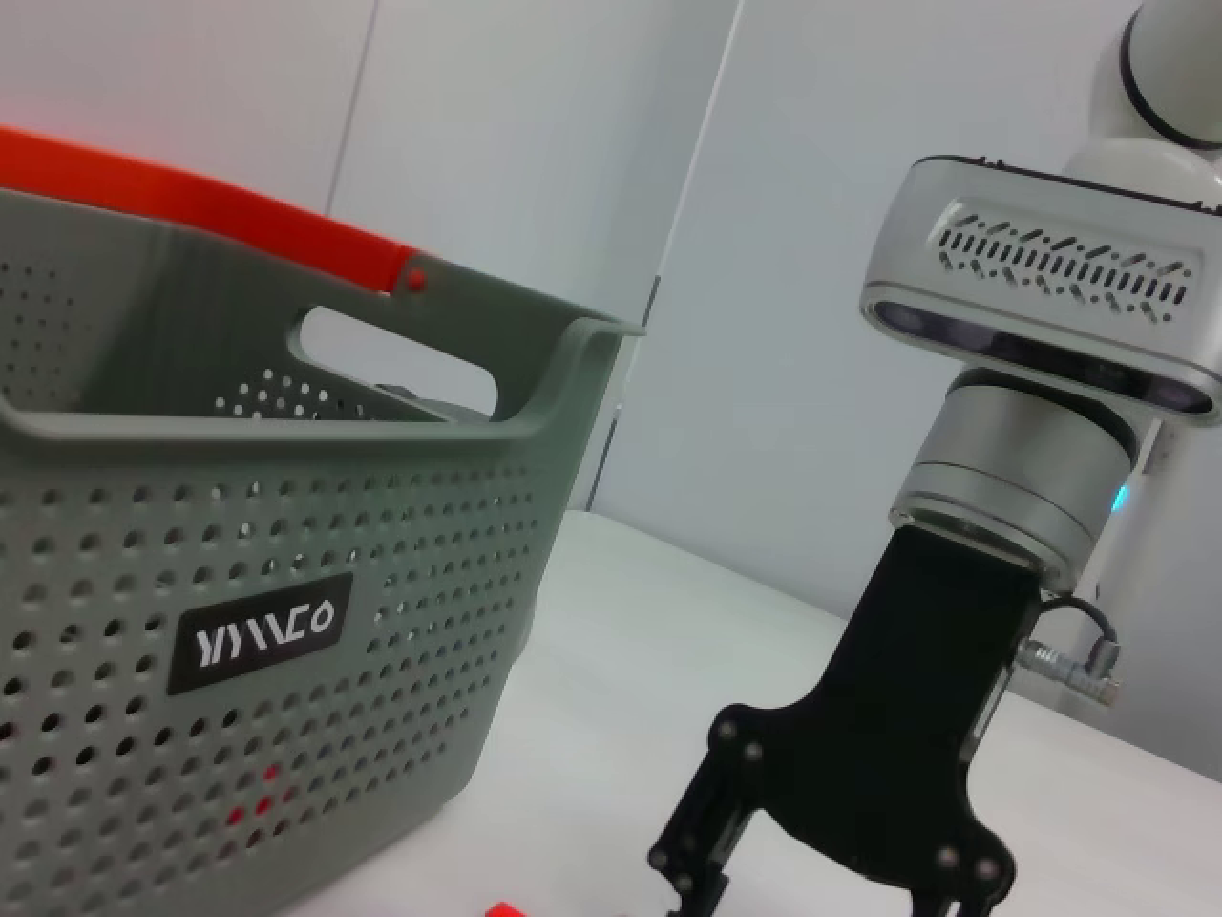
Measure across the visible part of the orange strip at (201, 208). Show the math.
Actual size ≈ 2.2 cm
Edges: (196, 228), (209, 180)
Size in pixels = √((209 - 196)² + (228 - 180)²) = 50 px
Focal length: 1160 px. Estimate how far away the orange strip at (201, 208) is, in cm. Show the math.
Depth = focal length × actual size / size in pixels = 1160 × 2.2 / 50 = 51.0 cm
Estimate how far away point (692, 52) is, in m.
0.903
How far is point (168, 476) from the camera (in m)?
0.249
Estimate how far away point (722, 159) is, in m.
0.944
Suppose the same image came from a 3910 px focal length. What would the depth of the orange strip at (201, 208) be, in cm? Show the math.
Depth = focal length × actual size / size in pixels = 3910 × 2.2 / 50 = 172.0 cm
